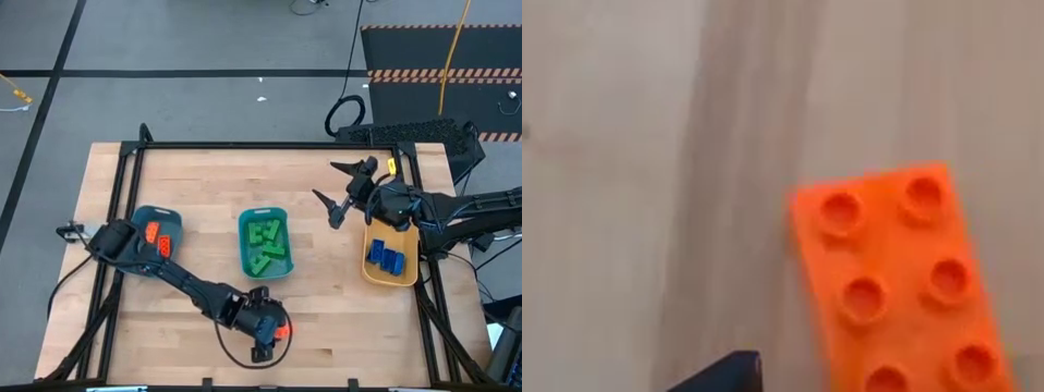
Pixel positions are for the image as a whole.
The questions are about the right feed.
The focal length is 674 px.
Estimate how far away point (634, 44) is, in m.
0.14
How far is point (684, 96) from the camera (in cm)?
14.0
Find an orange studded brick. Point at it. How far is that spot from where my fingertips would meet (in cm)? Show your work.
Where the fingertips would meet: at (931, 391), depth: about 11.0 cm
Orange studded brick: at (914, 351), depth: about 11.3 cm
Forward = object depth - fingertip depth = 11.3 - 11.0 = 0.3 cm
Right of the fingertips: about -0.3 cm
Down from the fingertips: about -0.6 cm
Straight-line distance = sqrt(forward^2 + right^2 + down^2) = sqrt(0.3^2 + (-0.3)^2 + (-0.6)^2) = 0.7 cm
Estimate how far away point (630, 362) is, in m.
0.12
